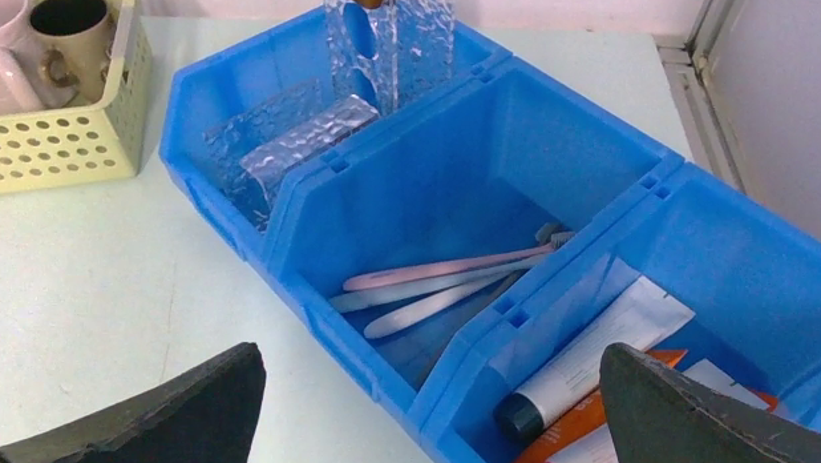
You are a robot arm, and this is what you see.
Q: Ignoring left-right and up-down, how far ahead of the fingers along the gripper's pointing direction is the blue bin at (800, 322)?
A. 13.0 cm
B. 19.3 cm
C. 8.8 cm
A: A
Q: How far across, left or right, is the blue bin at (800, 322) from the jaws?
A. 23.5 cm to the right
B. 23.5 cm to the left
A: A
